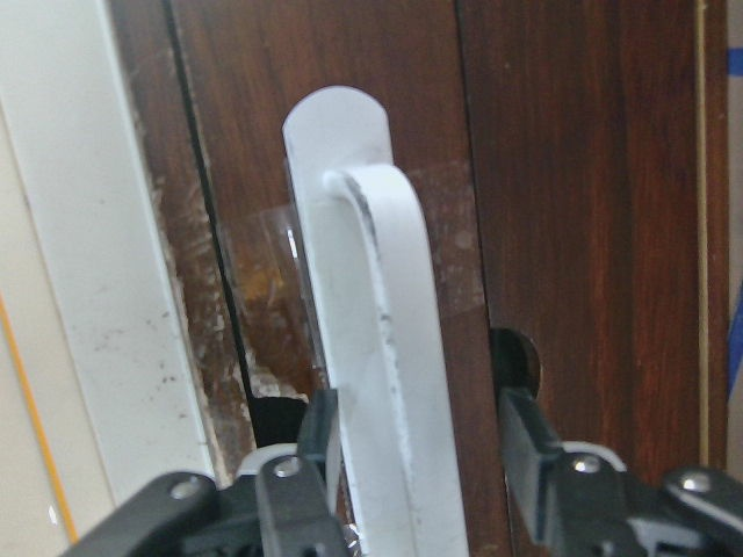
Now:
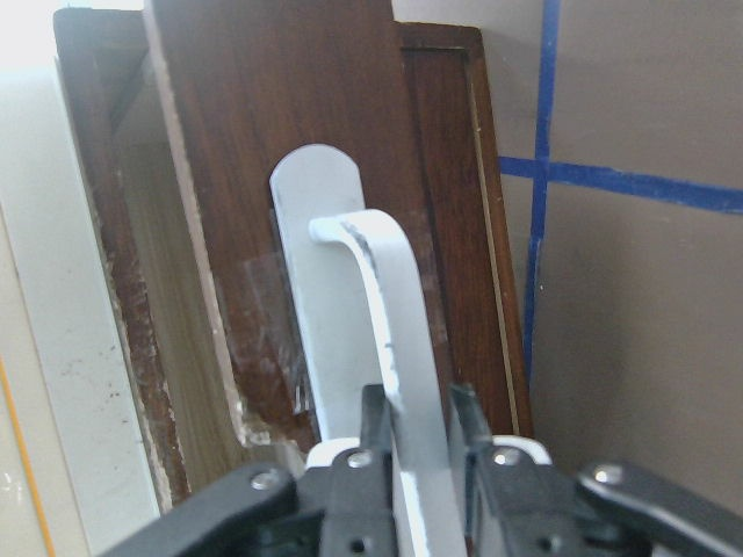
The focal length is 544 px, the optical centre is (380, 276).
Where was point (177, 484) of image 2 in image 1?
hidden
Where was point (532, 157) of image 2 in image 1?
out of view
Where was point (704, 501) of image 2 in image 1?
on the gripper
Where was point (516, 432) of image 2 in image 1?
[704, 448]
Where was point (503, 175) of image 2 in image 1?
[732, 79]
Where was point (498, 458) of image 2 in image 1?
on the gripper
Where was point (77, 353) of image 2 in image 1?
[115, 321]
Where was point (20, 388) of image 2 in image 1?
[39, 366]
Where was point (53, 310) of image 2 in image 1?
[81, 258]
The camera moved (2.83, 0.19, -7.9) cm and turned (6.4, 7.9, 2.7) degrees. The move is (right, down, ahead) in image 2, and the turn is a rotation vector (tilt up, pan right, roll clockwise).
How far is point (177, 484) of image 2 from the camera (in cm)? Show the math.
Same point in image 1: hidden, so can't triangulate
Estimated depth ≈ 22.7 cm
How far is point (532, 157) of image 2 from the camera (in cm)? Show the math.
Same point in image 1: out of view, so can't triangulate
Estimated depth ≈ 27.5 cm
